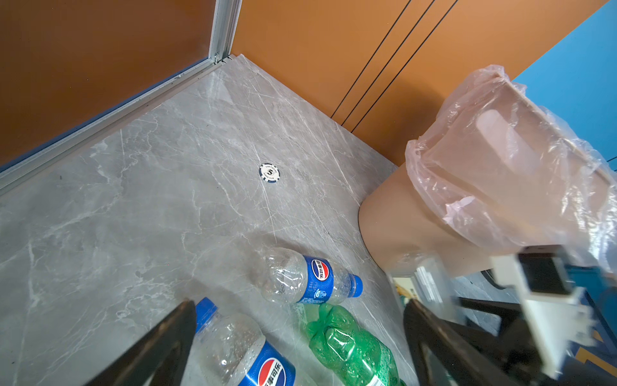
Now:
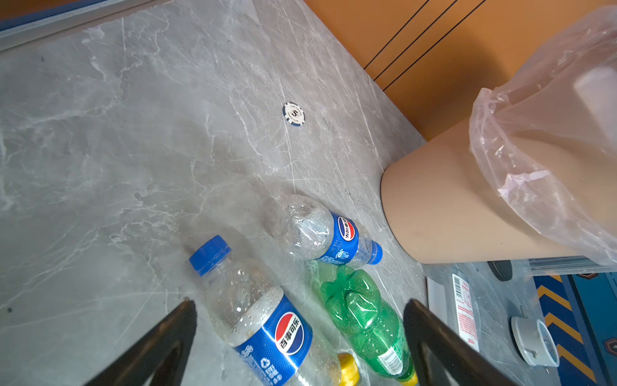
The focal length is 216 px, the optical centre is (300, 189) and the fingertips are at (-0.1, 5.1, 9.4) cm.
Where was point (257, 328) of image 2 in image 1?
[242, 377]
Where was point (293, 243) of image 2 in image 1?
[273, 292]
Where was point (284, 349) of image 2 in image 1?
out of view
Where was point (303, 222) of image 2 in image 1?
[278, 271]
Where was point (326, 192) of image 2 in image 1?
[305, 236]
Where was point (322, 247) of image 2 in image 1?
[298, 290]
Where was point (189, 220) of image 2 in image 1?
[183, 287]
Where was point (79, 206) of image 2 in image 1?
[91, 291]
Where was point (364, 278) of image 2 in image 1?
[340, 312]
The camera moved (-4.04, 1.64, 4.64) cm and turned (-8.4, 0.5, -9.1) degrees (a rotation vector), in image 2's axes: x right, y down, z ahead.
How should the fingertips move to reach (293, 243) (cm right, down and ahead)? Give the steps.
Match in image 1: (273, 292)
Lens distortion: small
With the camera's turn undone = (273, 292) rotated by (8.4, -0.5, 9.1) degrees = (260, 250)
Parallax in x = 260 − 293 = -33 px
Pixels from centre = 260 − 300 = -40 px
Depth = (focal length × move right − pixels from centre × move ahead) / parallax = (216 × (-4.04) − (-40) × 4.64) / (-33) = (-872.64 − (-185.6)) / (-33) = -687.04 / (-33) = 20.8 cm
Right of the camera ≈ -0.7 cm
Down from the camera ≈ 4.9 cm
From the fingertips = (right, down, depth) − fingertips = (-0.7, 4.9, 20.8) − (-0.1, 5.1, 9.4) = (-0.6, -0.2, 11.4) cm
Between the fingers? no
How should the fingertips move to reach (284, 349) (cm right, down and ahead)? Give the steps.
Match in image 1: out of view, so can't triangulate
Depth by eye ≈ 16.2 cm
Right of the camera ≈ -1.2 cm
Down from the camera ≈ 11.2 cm
From the fingertips = (right, down, depth) − fingertips = (-1.2, 11.2, 16.2) − (-0.1, 5.1, 9.4) = (-1.1, 6.1, 6.8) cm
Between the fingers? no
